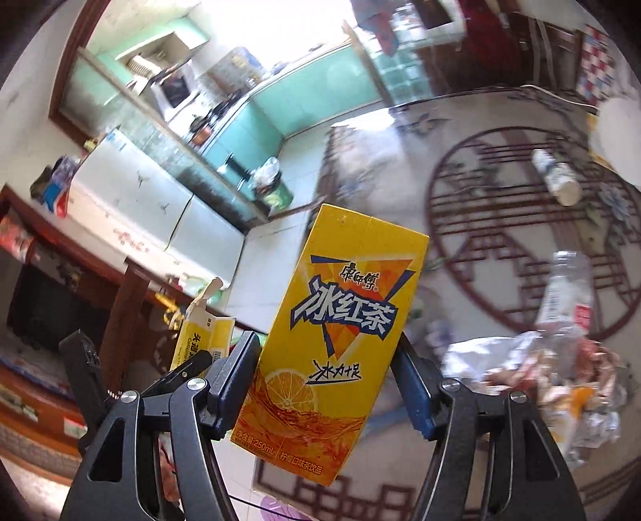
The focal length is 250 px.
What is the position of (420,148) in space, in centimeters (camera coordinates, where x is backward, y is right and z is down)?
(-43.1, 20.3, -25.0)

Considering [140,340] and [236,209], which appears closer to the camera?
[140,340]

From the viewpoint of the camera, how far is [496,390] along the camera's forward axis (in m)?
0.151

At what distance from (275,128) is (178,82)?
130.7 centimetres

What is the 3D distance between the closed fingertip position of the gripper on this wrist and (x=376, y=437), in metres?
0.211

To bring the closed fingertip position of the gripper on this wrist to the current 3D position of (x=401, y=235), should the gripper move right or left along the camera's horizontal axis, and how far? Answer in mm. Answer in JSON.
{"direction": "right", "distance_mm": 35}

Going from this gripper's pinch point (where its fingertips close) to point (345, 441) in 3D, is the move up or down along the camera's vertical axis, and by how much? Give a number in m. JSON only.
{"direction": "down", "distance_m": 0.037}

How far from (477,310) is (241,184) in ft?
7.067

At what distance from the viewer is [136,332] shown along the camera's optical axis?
0.531 meters

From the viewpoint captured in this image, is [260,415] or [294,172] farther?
[294,172]

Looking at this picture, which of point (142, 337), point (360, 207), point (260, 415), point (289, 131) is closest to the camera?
point (260, 415)

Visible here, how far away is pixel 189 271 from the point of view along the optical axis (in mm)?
1629

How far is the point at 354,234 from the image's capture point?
10.9 centimetres

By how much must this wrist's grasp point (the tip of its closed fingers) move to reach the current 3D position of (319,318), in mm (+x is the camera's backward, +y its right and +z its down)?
(26, -2, -17)

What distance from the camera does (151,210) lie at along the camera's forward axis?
4.184ft

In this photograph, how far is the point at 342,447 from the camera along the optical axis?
0.287ft

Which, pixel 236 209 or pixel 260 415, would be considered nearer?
pixel 260 415

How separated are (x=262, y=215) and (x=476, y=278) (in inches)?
72.74

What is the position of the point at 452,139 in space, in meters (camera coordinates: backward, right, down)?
(-0.399, 0.266, -0.268)

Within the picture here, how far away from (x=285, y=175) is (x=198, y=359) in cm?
224.8

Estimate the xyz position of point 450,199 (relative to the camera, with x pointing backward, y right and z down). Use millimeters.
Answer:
(-345, 206, -116)

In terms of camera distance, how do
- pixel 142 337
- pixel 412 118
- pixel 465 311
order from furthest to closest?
pixel 142 337
pixel 412 118
pixel 465 311

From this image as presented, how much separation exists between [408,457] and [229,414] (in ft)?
0.837

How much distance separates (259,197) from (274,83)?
55.03 inches

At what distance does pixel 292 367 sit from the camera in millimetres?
100

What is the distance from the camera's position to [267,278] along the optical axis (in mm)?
1635

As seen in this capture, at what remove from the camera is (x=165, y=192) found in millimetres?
1371
